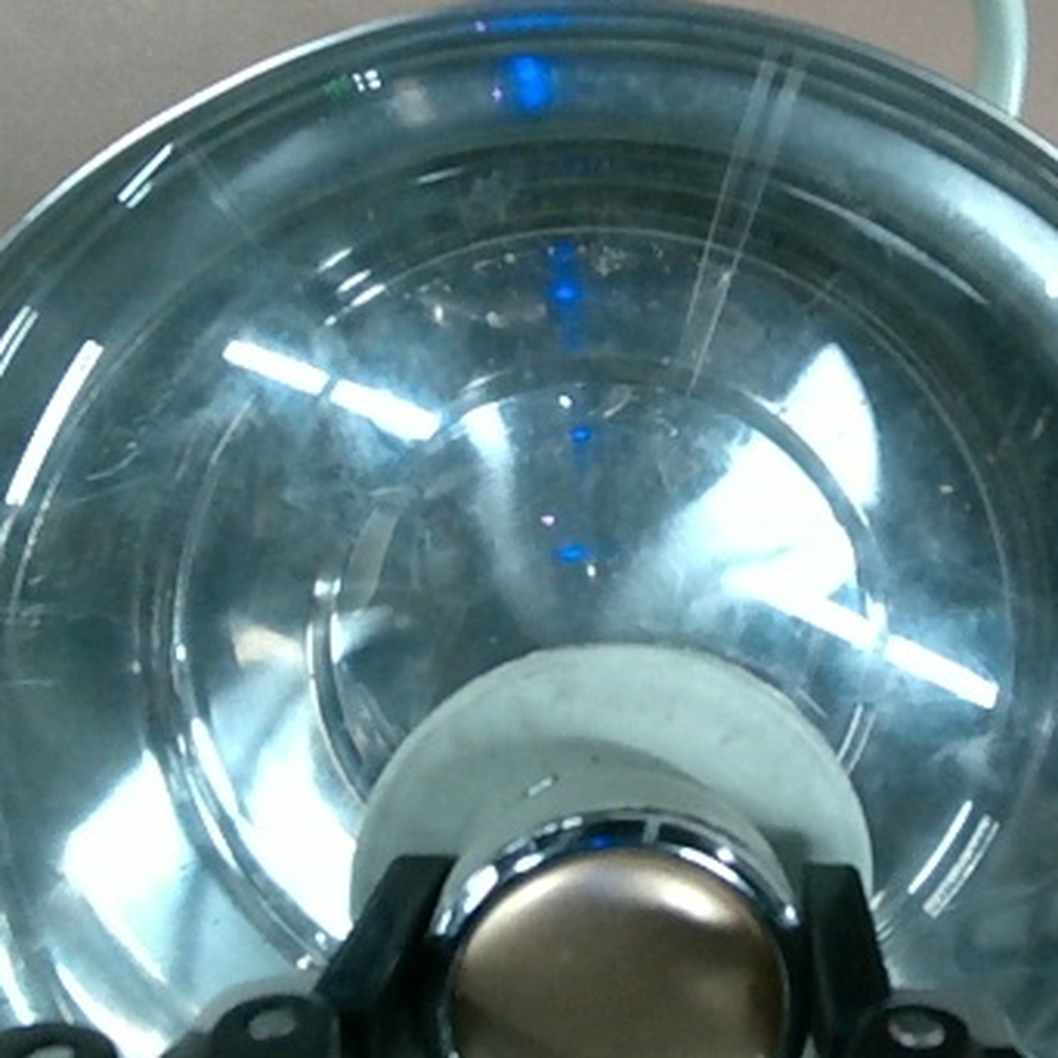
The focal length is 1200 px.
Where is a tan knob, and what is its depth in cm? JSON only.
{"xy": [614, 1000], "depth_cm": 12.5}
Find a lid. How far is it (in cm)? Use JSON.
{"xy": [583, 533], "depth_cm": 20.7}
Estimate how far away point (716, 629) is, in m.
0.210
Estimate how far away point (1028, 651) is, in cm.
20.4
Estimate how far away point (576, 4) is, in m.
0.166
